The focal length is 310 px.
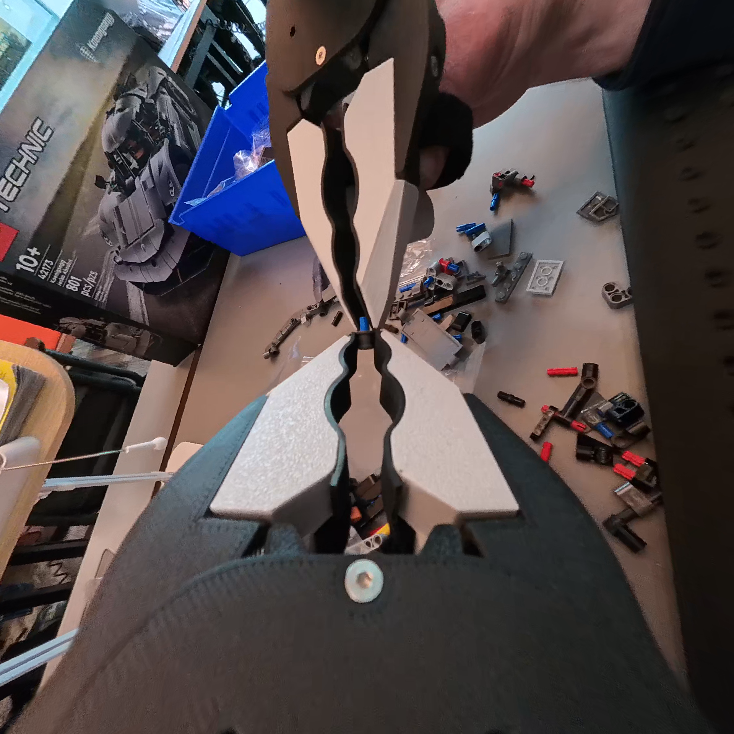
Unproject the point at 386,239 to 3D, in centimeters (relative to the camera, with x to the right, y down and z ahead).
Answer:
(0.8, -5.4, 13.1)

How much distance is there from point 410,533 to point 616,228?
23.6cm

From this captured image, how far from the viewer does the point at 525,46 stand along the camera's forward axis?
0.483ft

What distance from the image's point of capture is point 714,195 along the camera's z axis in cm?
15.6

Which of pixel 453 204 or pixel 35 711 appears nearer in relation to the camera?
pixel 35 711

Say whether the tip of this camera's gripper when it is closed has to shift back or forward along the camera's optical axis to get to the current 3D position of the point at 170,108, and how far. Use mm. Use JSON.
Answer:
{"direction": "forward", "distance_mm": 303}

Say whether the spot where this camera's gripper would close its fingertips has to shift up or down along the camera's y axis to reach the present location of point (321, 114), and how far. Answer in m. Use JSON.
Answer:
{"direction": "up", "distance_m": 0.105}

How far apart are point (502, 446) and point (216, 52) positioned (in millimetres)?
3260

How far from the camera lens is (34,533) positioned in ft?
5.658

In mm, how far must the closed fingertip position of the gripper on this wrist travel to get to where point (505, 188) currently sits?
201

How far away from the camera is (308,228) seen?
0.155m

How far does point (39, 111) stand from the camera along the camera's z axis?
0.340 metres

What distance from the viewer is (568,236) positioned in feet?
0.701

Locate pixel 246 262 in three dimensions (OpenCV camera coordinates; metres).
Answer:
(-0.188, -0.164, 0.481)

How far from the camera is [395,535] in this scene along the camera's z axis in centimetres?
19.9

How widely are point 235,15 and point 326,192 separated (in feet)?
10.566

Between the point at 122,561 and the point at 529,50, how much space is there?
9.69 inches

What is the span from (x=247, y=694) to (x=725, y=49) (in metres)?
0.321

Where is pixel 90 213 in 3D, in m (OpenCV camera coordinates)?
(-0.335, -0.185, 0.373)

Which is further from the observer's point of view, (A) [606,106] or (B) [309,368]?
(A) [606,106]

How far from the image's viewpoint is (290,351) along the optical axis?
0.349 m

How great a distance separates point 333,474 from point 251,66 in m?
3.491

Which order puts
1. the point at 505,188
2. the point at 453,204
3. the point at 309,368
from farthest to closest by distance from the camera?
the point at 453,204
the point at 505,188
the point at 309,368

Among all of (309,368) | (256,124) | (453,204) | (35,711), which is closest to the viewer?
(35,711)

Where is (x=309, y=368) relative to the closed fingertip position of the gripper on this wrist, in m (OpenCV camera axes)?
(-0.020, 0.016, -0.045)

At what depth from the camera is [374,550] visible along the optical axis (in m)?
0.197

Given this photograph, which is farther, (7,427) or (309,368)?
(7,427)
